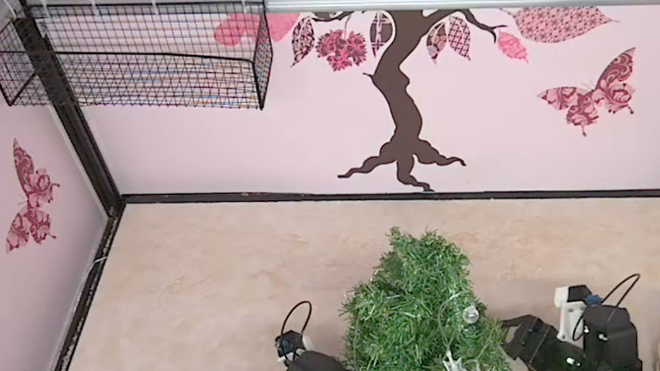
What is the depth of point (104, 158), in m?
1.197
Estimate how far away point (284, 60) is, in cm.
105.9
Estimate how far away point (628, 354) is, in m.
0.766
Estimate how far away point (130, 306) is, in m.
1.092
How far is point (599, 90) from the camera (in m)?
1.133
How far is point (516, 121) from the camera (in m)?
1.174
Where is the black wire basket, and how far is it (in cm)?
(218, 57), 81.7 cm
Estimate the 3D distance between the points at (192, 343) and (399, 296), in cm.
46.3
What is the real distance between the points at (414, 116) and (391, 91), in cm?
6.9
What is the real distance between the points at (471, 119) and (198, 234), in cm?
56.4
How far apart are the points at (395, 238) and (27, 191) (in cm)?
67.1
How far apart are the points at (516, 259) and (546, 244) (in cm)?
7.3
